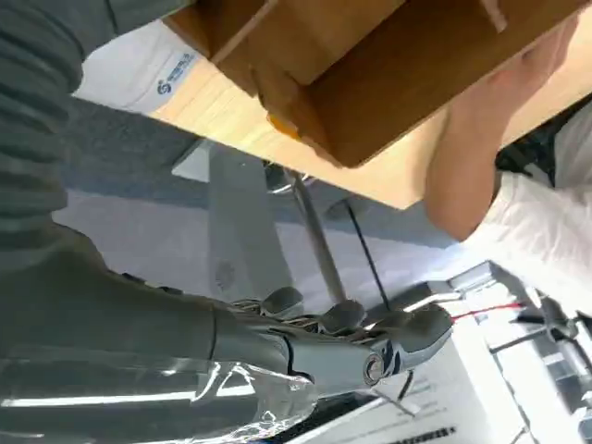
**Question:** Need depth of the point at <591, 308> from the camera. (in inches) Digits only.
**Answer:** 21.9

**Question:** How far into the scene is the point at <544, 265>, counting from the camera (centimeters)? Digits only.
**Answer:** 53.5

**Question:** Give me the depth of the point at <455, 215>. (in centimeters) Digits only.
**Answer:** 52.8

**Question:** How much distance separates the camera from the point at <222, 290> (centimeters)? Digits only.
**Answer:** 144.6

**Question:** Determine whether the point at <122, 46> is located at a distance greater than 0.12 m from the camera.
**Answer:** Yes

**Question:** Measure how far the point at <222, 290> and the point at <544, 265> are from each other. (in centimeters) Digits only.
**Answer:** 111.0

